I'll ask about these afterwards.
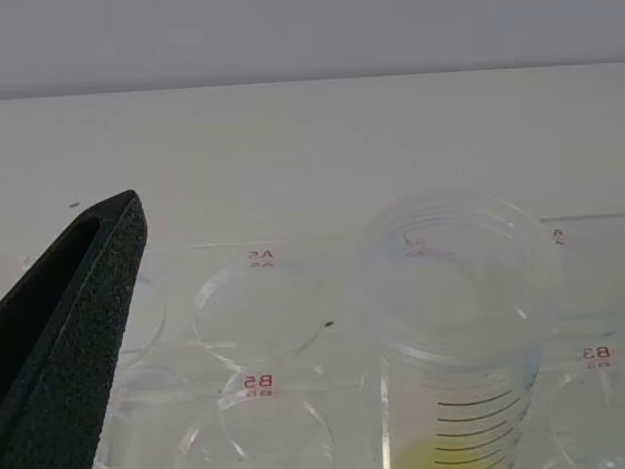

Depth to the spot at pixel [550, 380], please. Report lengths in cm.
22.7
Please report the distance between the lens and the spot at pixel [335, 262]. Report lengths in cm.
27.3
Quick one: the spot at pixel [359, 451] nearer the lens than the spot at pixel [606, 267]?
Yes
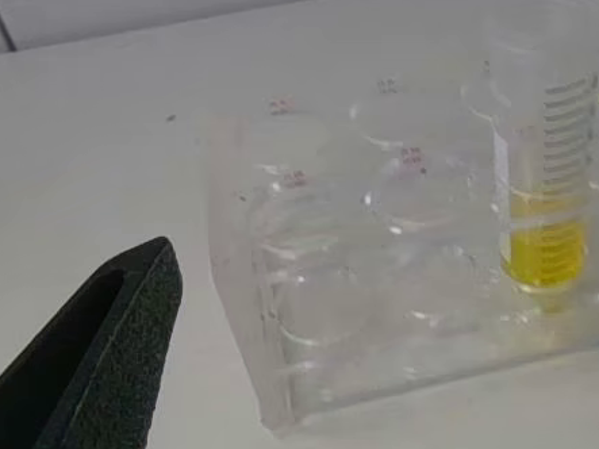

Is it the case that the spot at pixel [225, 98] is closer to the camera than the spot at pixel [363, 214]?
No
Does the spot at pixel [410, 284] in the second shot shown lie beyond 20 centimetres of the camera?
Yes
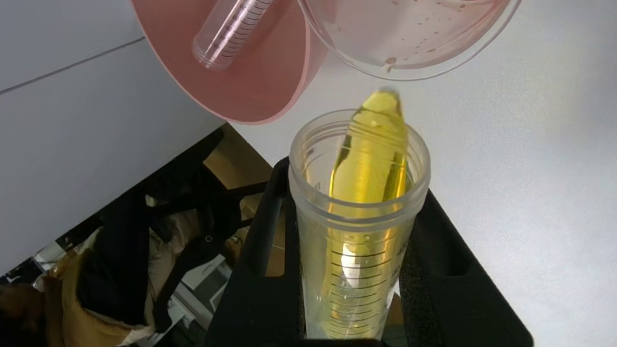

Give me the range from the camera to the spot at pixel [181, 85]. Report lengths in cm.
26.7
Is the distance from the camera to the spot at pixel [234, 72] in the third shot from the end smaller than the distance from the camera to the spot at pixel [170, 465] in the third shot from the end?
No
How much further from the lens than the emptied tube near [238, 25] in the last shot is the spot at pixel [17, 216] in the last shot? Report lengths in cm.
23.9
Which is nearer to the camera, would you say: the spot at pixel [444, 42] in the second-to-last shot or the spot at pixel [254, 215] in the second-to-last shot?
spot at pixel [254, 215] in the second-to-last shot
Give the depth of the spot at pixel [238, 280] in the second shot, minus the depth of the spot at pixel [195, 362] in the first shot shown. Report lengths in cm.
10.2
